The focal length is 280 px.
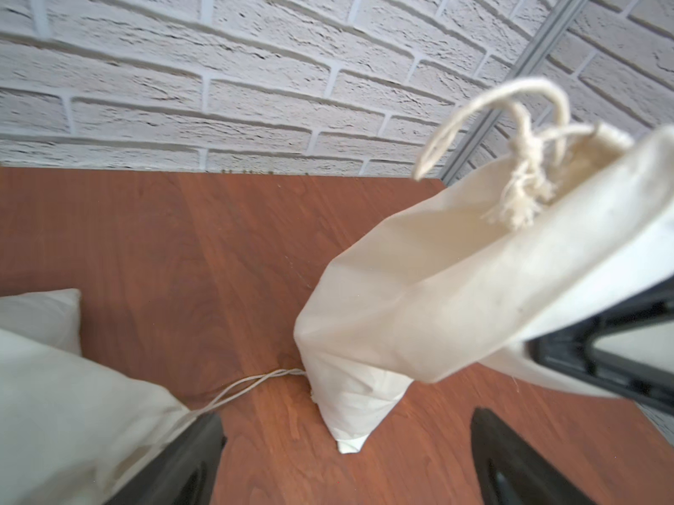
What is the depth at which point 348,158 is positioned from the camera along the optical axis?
54.3 centimetres

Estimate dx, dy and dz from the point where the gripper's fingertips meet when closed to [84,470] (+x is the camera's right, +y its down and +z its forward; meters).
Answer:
(-0.147, 0.063, 0.070)

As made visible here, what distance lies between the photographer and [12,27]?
26.1cm

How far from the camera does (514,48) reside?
0.543m

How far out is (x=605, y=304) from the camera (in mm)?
77

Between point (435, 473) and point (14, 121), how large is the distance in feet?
1.763

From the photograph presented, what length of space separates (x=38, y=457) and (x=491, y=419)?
0.227 metres

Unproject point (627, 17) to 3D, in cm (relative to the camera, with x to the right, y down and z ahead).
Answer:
(49.1, -37.2, 46.7)

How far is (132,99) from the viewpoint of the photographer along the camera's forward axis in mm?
335

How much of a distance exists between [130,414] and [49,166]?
0.318 meters

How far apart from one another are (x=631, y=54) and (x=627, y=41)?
20 millimetres

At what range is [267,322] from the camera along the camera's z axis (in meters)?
0.304

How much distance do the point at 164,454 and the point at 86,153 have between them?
40.7 cm

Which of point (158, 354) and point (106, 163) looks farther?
point (106, 163)

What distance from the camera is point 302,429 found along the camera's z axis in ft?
0.829

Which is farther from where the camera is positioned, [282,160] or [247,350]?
[282,160]

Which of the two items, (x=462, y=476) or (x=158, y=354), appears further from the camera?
(x=462, y=476)

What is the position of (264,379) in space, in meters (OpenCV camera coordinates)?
(-0.067, 0.112, 0.267)

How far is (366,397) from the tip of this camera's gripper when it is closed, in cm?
9.6

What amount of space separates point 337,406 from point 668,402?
0.566 ft

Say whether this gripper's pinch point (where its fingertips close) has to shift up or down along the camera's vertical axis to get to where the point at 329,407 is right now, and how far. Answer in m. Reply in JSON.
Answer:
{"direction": "down", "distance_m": 0.060}

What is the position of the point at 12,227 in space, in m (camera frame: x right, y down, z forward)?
(-0.298, -0.021, 0.274)

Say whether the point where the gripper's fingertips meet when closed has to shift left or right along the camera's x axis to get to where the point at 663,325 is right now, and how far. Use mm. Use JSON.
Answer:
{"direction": "right", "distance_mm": 84}

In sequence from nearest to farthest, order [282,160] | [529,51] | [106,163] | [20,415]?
[20,415], [106,163], [282,160], [529,51]

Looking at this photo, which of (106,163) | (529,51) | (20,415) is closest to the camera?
(20,415)

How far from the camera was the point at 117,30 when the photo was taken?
291 mm

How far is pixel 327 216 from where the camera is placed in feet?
1.468
